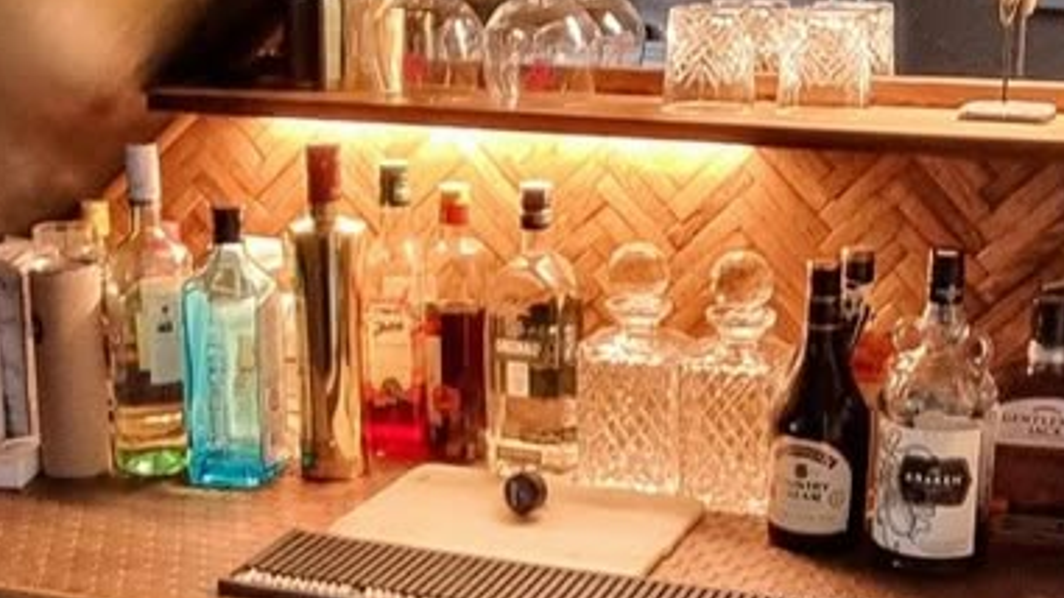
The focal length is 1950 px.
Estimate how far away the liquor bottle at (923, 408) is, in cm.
160.9
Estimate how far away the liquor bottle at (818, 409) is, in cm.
167.3
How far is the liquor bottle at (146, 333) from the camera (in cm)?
185.2
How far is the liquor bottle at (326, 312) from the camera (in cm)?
186.5
